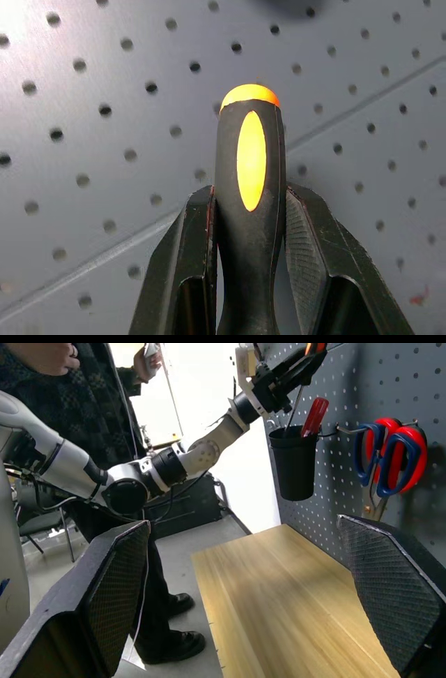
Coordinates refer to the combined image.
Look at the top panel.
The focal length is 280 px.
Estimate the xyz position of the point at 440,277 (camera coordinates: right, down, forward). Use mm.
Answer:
(130, 65, 161)

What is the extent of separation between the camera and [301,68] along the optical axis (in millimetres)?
149

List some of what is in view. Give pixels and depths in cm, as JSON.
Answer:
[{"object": "orange-and-black screwdriver", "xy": [250, 202], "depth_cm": 8.2}]

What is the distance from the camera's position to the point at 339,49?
154mm

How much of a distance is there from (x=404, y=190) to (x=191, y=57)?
14.3 cm

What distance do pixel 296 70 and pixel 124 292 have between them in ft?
0.471

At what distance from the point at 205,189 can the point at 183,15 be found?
9.8cm

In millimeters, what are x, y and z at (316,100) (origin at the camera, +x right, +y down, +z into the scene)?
(52, -38, 150)

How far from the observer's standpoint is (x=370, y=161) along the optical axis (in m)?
0.155

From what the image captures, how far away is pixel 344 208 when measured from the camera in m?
0.151

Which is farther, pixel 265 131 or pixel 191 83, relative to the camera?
pixel 191 83

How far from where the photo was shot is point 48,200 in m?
0.124

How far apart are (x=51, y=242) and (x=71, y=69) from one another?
8.1 cm

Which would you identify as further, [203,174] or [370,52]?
[370,52]

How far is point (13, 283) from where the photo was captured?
121mm

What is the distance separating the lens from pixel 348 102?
0.504 ft

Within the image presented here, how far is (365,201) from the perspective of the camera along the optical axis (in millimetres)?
153

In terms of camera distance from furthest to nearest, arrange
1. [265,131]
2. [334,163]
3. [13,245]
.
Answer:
[334,163] → [13,245] → [265,131]
